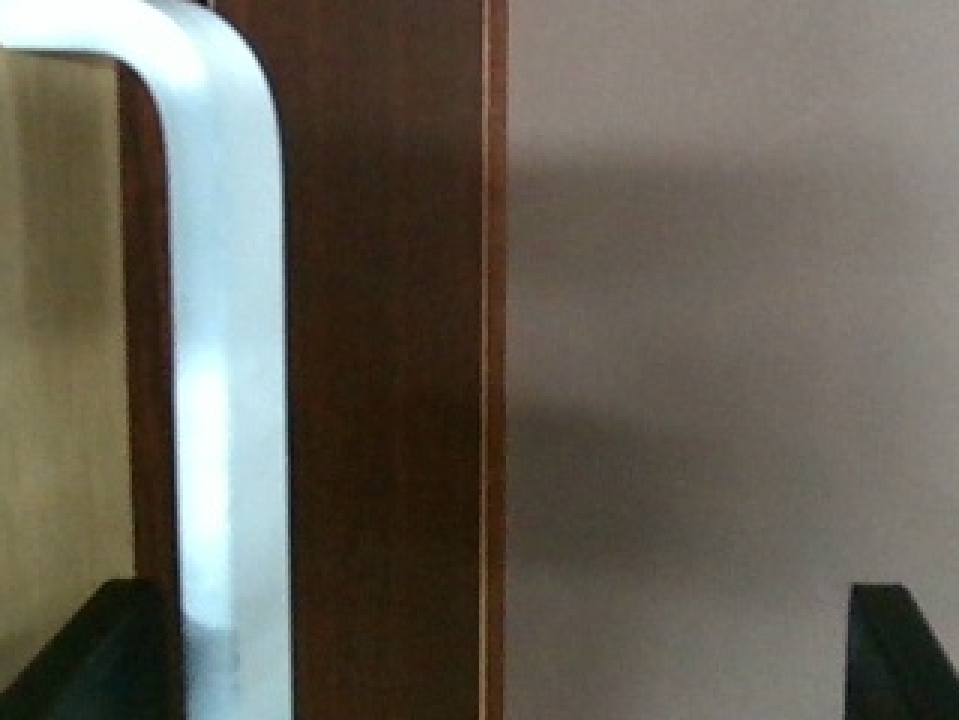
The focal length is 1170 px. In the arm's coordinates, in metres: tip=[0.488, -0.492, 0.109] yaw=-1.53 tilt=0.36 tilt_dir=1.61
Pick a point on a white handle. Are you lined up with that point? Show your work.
White handle: at (205, 85)
Where the gripper would land: (711, 425)
Gap right in the image ≈ -0.017 m
Gap up in the image ≈ 0.079 m
Image right, in the arm's axes = (cos(yaw), sin(yaw)) = (cos(-1.53), sin(-1.53)) = (0.041, -0.999)
Image up, in the arm's axes = (-sin(yaw), cos(yaw)) = (0.999, 0.041)
Move = gap right × image right + gap up × image up = -0.017 × (0.041, -0.999) + 0.079 × (0.999, 0.041) = (0.078, 0.020) m
Goal = tip + move = (0.488, -0.492) + (0.078, 0.020) = (0.566, -0.472) m
Distance to move = √(0.078² + 0.020²) = 0.081 m
Lined up (within 0.02 m)? 0.081 ≥ 0.02, so no
